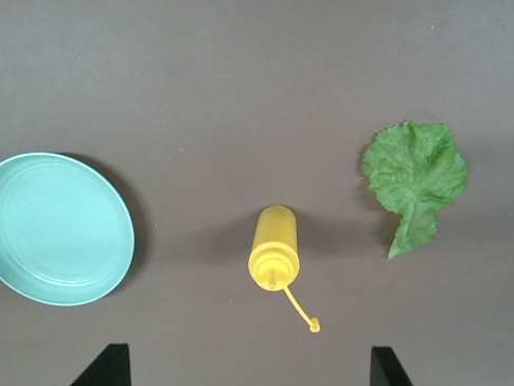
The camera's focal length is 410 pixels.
Sideways distance, fingertips to the lettuce leaf at (x=417, y=175)? Reply in plain English.
The left/right gap between the gripper fingers and the lettuce leaf at (x=417, y=175) measures 17.3 cm to the right.
How much reach is still needed along the approach axis to get level with the lettuce leaf at (x=417, y=175)? Reply in plain English.
Counting only the direction the gripper points, the lettuce leaf at (x=417, y=175) is ahead of the jaw tips by 32.5 cm.
Determine, in the wrist camera frame, whether the TCP must shift up or down to point straight at the lettuce leaf at (x=417, y=175). Reply in plain English.
In the wrist camera image, pointing straight at the lettuce leaf at (x=417, y=175) requires the gripper to move up.
